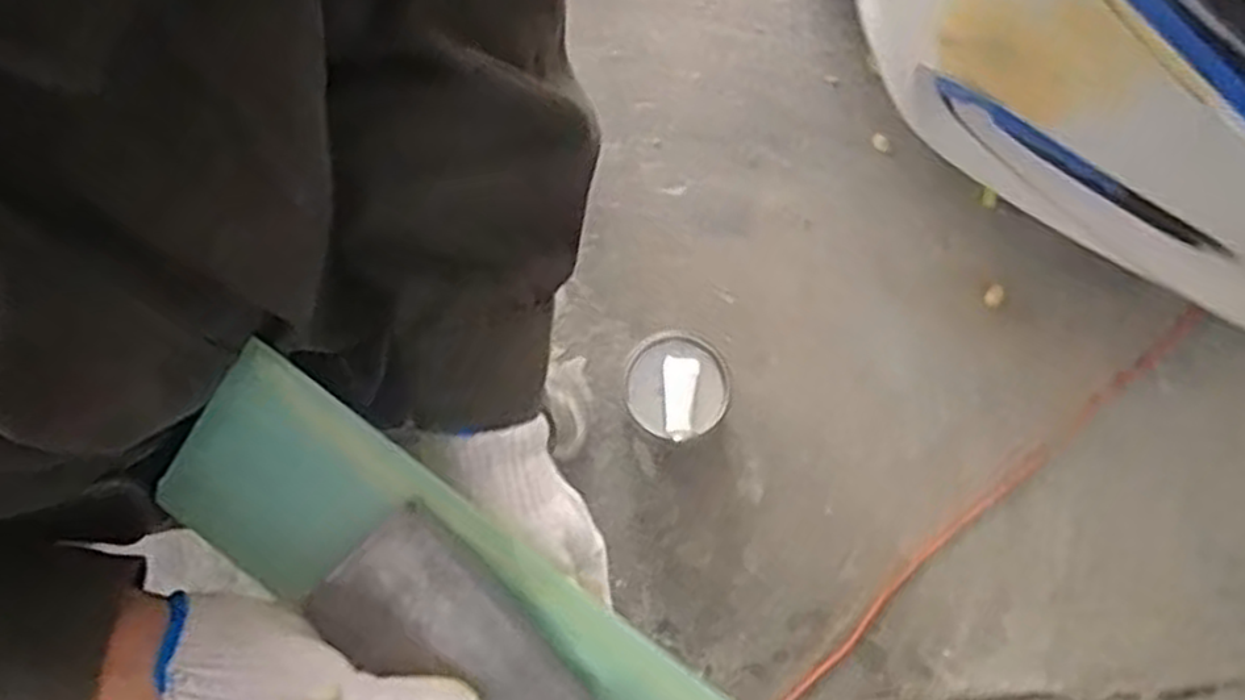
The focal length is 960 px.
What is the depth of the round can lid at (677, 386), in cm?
133.4
